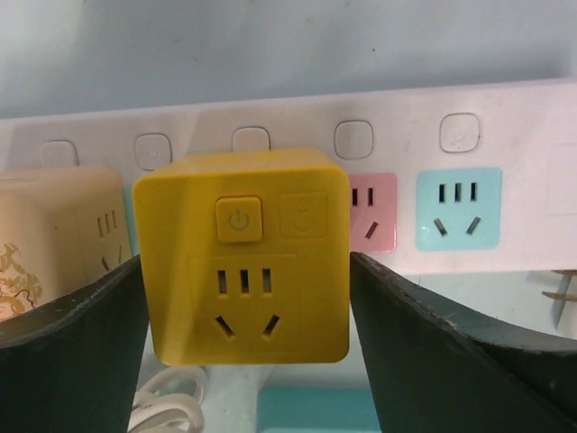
1. Which is horizontally closer to the right edge of the image, the white power strip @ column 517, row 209 or the yellow plug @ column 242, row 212?
The white power strip
2. If this scene were split into depth-ordered layers for compositing, would the layer for the yellow plug sit above the layer for the white power strip?
Yes
3. Facing the camera, which way do I nudge the beige cube adapter so it gets nearer the yellow plug, my right or left?
Left
4. If a person looks straight into the lens, is the beige cube adapter on their right side relative to the white power strip?
Yes
5. If the white power strip and the yellow plug were slid sideways until both sat on one line of sight from the camera, which would be hidden behind the other, the white power strip or the yellow plug?
The white power strip
